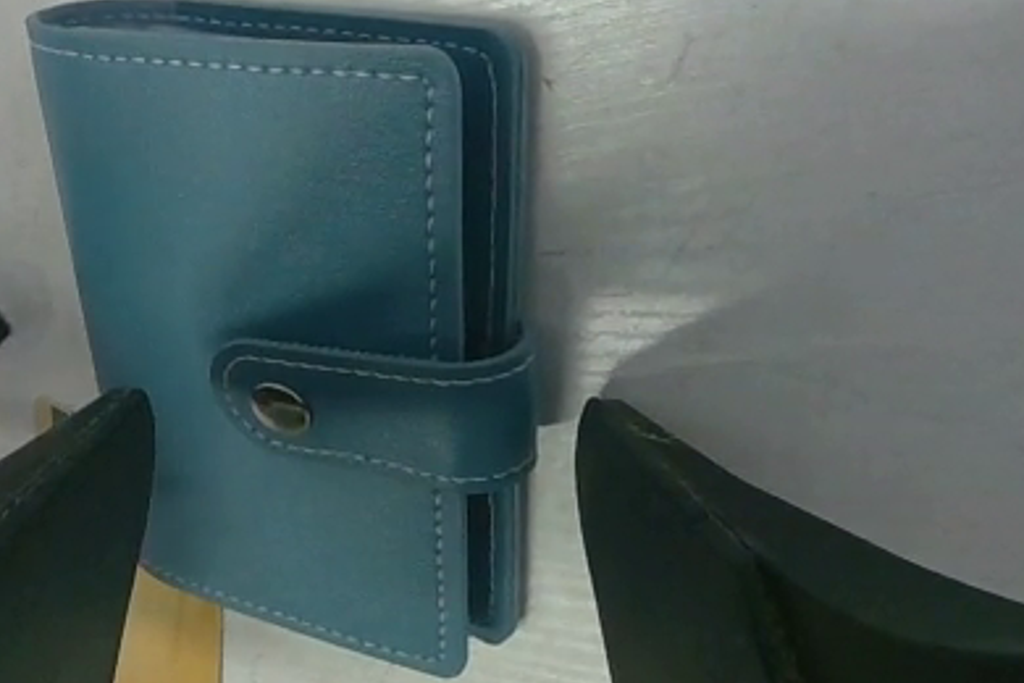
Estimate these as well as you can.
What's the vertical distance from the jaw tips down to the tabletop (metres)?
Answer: About 0.019 meters
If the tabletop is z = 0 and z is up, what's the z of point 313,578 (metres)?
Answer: About 0.018 meters
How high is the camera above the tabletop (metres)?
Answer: About 0.123 meters
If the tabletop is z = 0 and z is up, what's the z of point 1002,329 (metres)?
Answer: About 0.000 meters
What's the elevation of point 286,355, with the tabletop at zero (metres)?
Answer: About 0.023 meters
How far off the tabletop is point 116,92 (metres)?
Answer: About 0.020 meters
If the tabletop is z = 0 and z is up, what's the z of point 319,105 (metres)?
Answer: About 0.017 meters
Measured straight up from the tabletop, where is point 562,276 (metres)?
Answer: About 0.000 meters
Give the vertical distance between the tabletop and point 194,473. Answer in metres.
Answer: About 0.020 meters
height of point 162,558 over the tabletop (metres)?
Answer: About 0.020 meters
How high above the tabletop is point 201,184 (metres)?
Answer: About 0.019 meters
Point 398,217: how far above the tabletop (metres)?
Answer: About 0.017 meters
